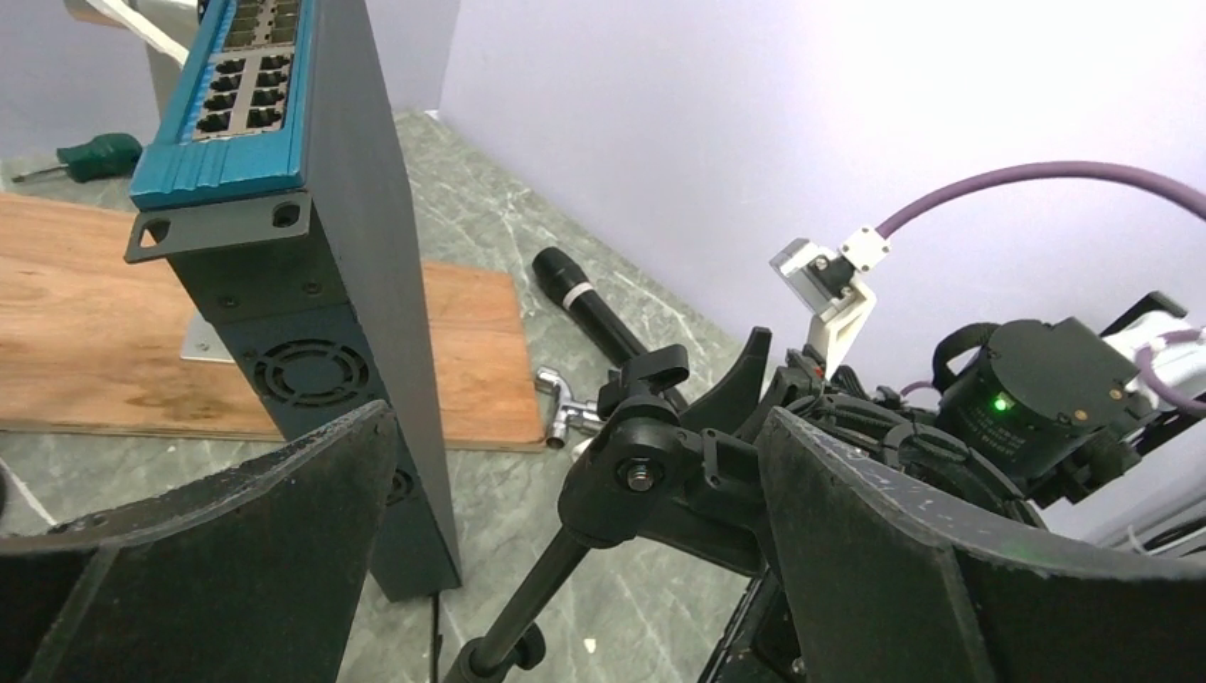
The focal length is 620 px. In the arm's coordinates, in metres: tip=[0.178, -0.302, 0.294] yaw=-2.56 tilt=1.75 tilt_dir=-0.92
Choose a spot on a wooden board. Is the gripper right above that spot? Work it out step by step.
Wooden board: pixel (98, 377)
Going straight down, the gripper lands at: (459, 637)
Gap right in the picture ≈ -0.245 m
Gap up in the picture ≈ 0.188 m
Picture right, in the arm's axes = (cos(yaw), sin(yaw)) = (cos(-2.56), sin(-2.56)) = (-0.836, -0.549)
Picture up, in the arm's axes = (-sin(yaw), cos(yaw)) = (0.549, -0.836)
Move = gap right × picture right + gap up × picture up = -0.245 × (-0.836, -0.549) + 0.188 × (0.549, -0.836) = (0.308, -0.023) m
Goal = tip + move = (0.178, -0.302) + (0.308, -0.023) = (0.486, -0.325) m
Distance to move = √(0.308² + (-0.023)²) = 0.309 m
Lined up (within 0.02 m)? 0.309 ≥ 0.02, so no
